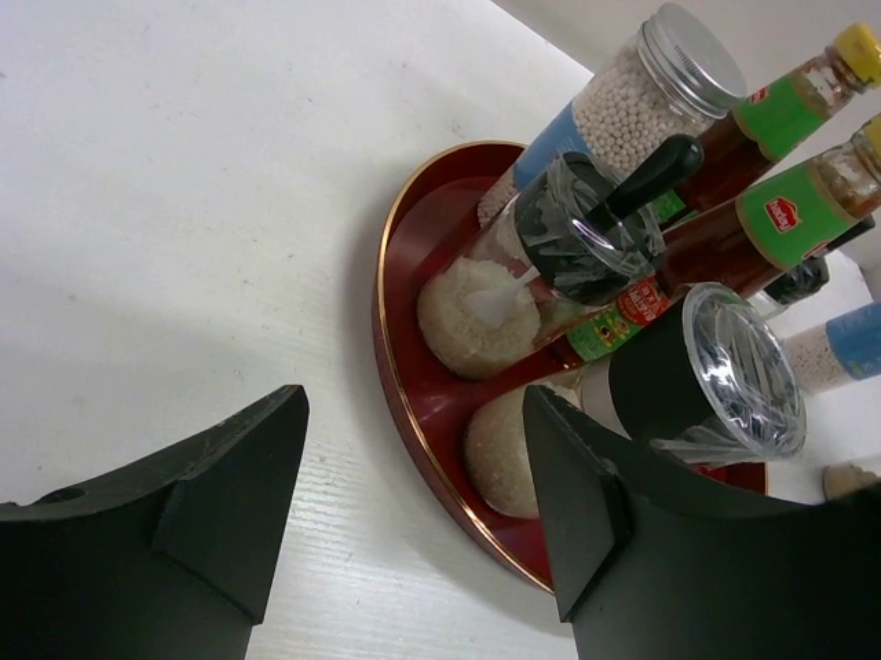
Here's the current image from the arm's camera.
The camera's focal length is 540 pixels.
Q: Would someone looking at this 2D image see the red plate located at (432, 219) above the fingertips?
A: Yes.
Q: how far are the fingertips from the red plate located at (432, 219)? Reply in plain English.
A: About 7.6 inches from the red plate.
